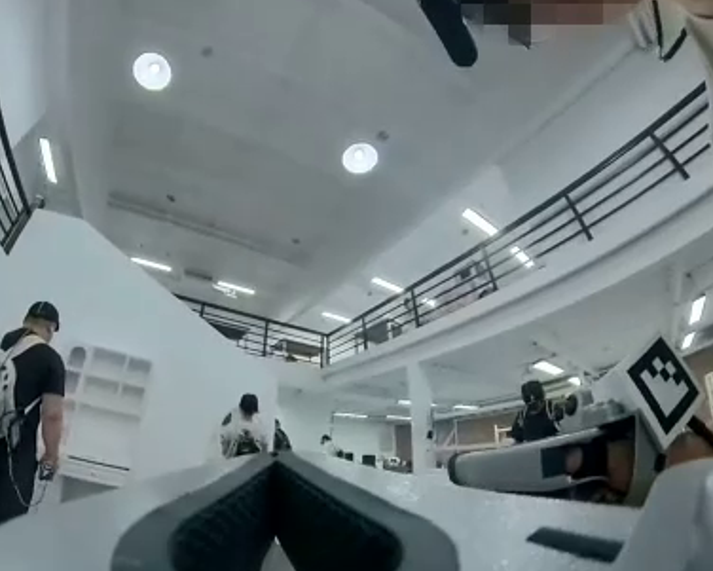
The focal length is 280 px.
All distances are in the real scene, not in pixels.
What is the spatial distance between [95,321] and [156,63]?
3275 mm

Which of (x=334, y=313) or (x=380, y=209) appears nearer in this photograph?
(x=380, y=209)

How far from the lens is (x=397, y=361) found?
177.02 inches

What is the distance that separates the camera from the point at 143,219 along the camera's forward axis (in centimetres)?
558.5

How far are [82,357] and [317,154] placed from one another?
4855 mm

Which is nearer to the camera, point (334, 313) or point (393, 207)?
point (393, 207)

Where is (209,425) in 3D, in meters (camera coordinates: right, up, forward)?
(-1.639, -1.653, 2.765)

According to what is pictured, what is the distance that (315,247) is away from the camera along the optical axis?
6.92 meters

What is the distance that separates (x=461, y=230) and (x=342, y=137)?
340.7 cm

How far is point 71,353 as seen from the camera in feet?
6.43

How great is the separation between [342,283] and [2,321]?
23.363 ft

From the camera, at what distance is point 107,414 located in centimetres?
199.9

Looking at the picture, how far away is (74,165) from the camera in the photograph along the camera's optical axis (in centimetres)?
307.2

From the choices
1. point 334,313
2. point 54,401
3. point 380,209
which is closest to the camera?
point 54,401

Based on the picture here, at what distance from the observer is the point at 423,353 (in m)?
4.16

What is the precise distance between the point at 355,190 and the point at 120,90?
4639 millimetres

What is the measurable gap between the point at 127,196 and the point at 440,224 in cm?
706.5

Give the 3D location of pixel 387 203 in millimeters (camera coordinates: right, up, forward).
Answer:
(663, 1648, 5948)

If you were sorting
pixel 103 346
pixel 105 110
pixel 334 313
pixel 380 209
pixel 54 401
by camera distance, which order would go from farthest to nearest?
1. pixel 334 313
2. pixel 380 209
3. pixel 105 110
4. pixel 103 346
5. pixel 54 401

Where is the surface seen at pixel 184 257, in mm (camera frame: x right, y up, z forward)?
(-4603, 881, 6850)

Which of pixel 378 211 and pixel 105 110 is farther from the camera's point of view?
pixel 378 211

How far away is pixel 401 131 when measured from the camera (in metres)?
4.70

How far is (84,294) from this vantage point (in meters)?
2.33
